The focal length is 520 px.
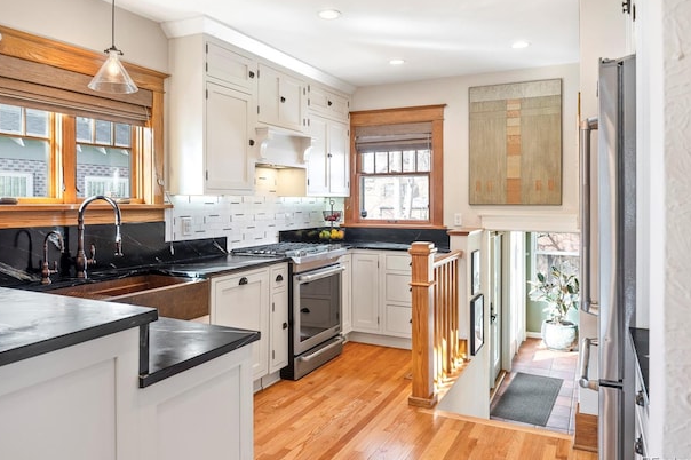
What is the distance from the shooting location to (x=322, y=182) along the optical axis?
497cm

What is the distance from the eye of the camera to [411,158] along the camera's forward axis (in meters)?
5.32

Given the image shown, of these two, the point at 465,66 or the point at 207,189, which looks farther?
the point at 465,66

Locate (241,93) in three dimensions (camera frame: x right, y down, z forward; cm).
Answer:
(-76, -101, 380)

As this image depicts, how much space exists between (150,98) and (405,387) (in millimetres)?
2720

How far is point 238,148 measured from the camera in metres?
3.79

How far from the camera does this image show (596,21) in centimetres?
269

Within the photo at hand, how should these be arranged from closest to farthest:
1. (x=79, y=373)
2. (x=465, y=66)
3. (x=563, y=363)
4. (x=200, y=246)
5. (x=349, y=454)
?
1. (x=79, y=373)
2. (x=349, y=454)
3. (x=200, y=246)
4. (x=465, y=66)
5. (x=563, y=363)

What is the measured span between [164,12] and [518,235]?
470cm

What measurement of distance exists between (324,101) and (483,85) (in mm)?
1516

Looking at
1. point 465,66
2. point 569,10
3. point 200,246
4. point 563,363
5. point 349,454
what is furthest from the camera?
point 563,363

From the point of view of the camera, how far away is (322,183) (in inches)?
196

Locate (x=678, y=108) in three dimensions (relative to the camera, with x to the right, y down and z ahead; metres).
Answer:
(0.48, -0.18, 0.74)

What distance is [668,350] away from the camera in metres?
0.76

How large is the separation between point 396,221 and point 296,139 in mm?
1434

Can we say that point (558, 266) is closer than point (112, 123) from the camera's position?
No

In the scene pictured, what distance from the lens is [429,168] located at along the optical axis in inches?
205

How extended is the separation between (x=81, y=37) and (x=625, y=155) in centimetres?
289

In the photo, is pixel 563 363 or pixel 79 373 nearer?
pixel 79 373

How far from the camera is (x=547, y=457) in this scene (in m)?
2.66

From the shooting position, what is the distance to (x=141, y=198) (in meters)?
3.55

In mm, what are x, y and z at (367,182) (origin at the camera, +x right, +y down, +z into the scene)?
(241, -511, 5563)

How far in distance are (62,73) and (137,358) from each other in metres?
2.40
